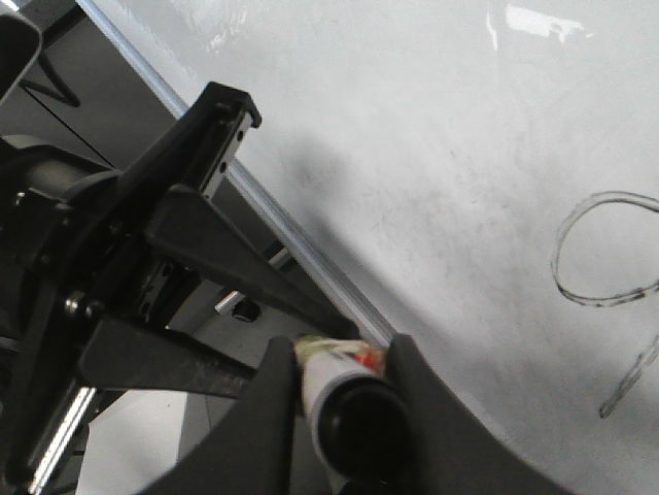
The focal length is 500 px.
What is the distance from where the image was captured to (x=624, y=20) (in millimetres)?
157

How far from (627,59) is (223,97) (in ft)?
0.452

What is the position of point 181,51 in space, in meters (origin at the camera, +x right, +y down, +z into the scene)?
(-0.129, -0.157, 0.430)

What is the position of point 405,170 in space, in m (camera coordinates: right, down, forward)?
(0.034, -0.032, 0.241)

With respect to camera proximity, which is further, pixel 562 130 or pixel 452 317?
pixel 452 317

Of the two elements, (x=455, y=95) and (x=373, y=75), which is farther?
(x=373, y=75)

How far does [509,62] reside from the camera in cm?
19.0

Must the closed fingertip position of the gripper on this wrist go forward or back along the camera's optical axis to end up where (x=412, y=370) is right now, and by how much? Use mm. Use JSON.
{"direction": "back", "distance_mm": 24}

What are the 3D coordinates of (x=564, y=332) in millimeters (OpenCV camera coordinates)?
(87, 36, 192)

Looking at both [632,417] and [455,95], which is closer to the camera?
[632,417]

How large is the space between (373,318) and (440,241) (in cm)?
7.1

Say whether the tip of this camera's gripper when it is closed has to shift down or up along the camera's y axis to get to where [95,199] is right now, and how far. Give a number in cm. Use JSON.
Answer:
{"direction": "up", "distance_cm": 4.4}

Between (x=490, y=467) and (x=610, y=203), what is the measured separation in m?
0.134

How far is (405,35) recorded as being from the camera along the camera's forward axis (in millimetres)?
227

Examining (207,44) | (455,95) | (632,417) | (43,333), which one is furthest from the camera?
(207,44)

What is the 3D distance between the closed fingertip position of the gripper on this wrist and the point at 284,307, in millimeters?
44

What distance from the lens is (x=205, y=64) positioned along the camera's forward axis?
40.0 cm

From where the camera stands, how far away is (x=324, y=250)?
1.018 ft

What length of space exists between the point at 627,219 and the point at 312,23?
7.61 inches

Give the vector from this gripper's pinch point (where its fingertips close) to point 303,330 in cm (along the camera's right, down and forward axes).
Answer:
(-1.2, 0.3, 7.3)

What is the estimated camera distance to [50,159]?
0.599 feet

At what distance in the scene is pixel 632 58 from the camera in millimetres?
157

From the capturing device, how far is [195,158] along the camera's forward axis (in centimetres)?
19.0

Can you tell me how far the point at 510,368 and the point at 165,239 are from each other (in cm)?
14.9

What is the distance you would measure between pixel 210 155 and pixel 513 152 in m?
0.116

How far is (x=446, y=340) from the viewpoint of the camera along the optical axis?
0.240 meters

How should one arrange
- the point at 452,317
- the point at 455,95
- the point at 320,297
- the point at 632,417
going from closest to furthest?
the point at 632,417 → the point at 455,95 → the point at 452,317 → the point at 320,297
